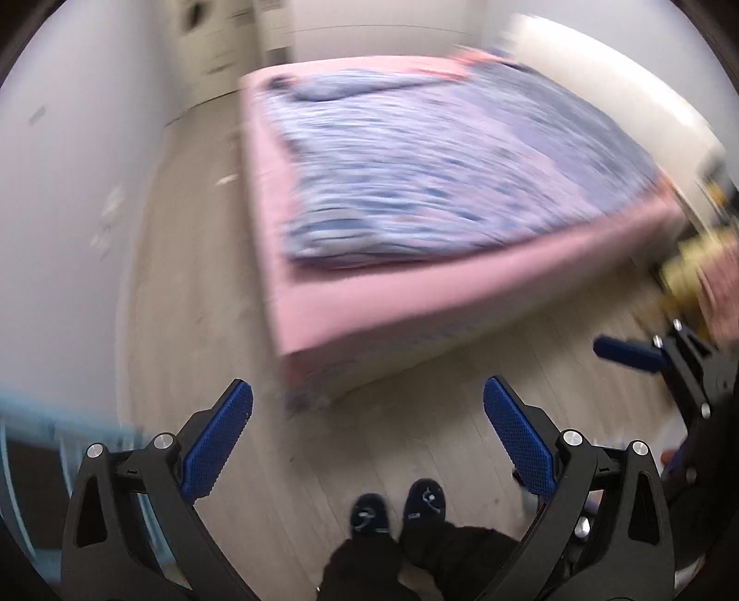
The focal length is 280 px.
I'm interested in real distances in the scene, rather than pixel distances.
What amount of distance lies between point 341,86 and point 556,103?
4.284ft

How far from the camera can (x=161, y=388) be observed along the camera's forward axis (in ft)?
2.650

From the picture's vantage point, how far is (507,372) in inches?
34.01

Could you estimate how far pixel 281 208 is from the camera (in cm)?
55.1

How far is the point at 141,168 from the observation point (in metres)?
1.196

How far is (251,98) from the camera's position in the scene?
3.138 ft

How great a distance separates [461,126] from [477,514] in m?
1.251

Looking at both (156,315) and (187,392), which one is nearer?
(187,392)

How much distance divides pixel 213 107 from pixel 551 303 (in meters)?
3.228

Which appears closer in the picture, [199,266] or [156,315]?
[156,315]

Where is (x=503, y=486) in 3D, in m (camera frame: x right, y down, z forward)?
(0.427, 0.584, 0.676)

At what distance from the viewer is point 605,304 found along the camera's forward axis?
99.3 cm

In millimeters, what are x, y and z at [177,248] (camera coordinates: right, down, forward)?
(-914, -246, 1125)

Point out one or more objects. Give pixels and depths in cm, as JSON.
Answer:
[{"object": "blue-patterned cover", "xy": [444, 171], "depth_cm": 62.2}, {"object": "pale wood floor", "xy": [194, 296], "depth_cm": 100.0}, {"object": "bed", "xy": [430, 296], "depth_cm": 46.6}]

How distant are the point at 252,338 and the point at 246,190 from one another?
833 millimetres

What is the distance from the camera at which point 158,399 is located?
786mm

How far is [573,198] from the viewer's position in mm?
623

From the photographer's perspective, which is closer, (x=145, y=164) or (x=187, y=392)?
(x=187, y=392)
